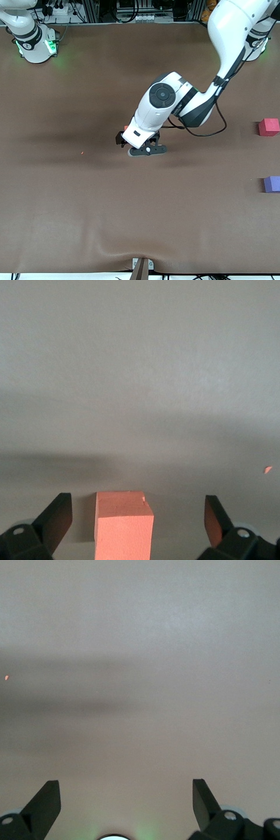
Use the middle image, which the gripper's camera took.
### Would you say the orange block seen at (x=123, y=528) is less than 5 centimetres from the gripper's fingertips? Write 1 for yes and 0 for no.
0

